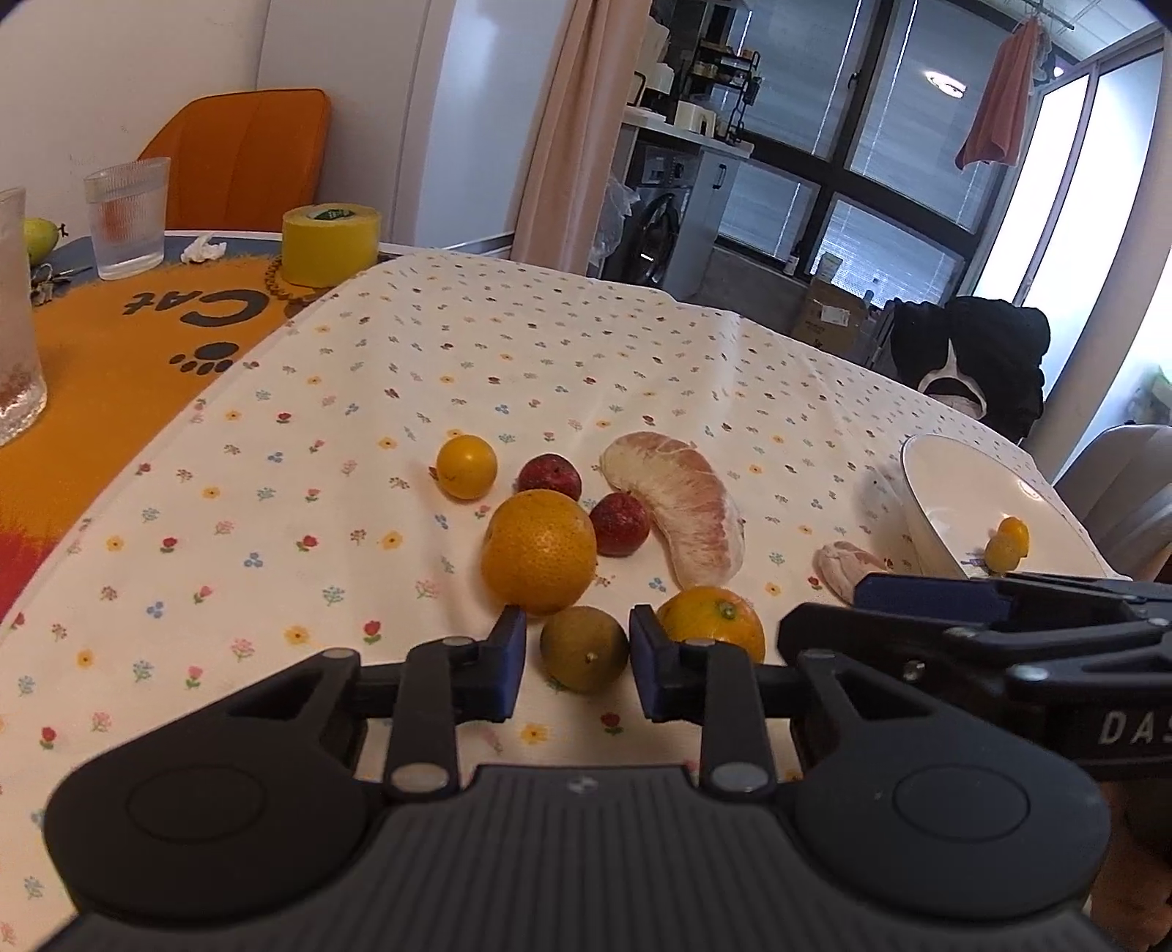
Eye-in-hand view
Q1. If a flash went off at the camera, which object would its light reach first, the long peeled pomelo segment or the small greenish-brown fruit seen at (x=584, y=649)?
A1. the small greenish-brown fruit

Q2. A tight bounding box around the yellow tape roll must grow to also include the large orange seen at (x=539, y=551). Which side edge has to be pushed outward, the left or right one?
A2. right

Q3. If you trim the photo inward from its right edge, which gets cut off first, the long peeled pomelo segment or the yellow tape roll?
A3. the long peeled pomelo segment

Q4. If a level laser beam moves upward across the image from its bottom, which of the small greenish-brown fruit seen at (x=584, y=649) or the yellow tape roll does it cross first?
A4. the small greenish-brown fruit

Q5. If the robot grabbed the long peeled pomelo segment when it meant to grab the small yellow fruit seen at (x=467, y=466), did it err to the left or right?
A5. right

